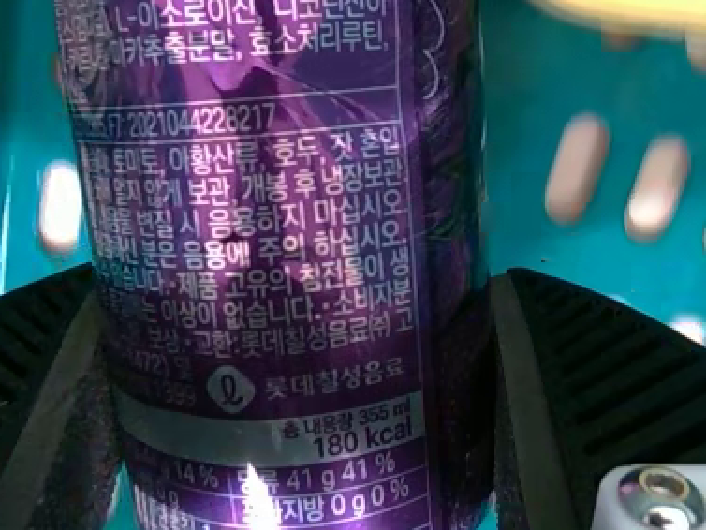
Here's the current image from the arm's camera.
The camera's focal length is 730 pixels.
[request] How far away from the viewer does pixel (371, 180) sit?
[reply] 89mm
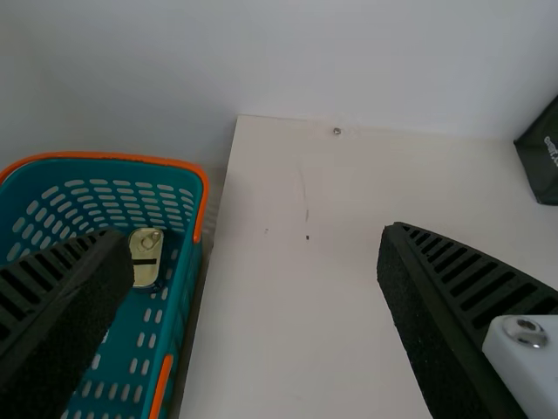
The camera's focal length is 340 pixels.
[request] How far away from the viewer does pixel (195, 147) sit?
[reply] 673mm
